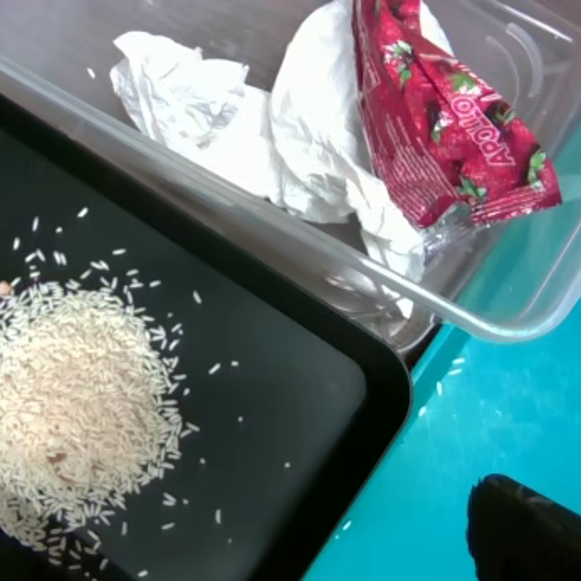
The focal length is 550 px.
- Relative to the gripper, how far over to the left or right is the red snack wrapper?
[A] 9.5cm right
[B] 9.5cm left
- [A] 9.5cm right
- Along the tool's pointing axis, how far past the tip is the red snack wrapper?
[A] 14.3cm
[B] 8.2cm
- [A] 14.3cm
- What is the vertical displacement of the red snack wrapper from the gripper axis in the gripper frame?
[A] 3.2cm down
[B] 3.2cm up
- [B] 3.2cm up
